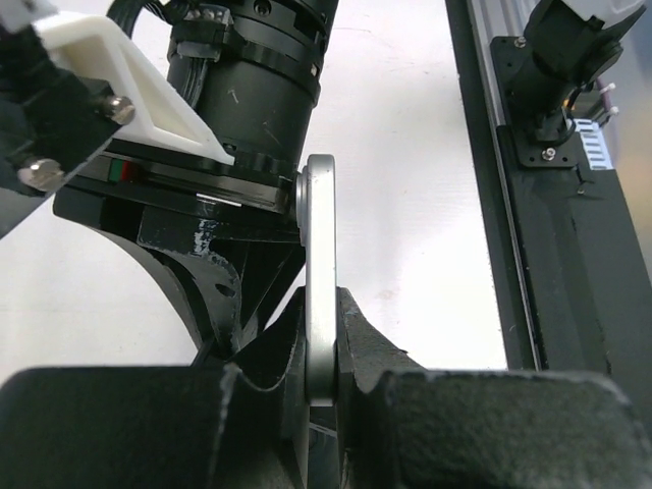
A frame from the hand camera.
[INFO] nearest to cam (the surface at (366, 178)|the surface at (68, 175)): the surface at (68, 175)
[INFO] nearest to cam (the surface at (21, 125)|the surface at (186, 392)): the surface at (186, 392)
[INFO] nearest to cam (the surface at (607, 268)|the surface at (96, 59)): the surface at (96, 59)
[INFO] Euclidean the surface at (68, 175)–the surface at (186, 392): 6 cm
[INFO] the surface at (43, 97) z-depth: 6 cm
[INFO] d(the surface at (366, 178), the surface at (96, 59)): 39 cm
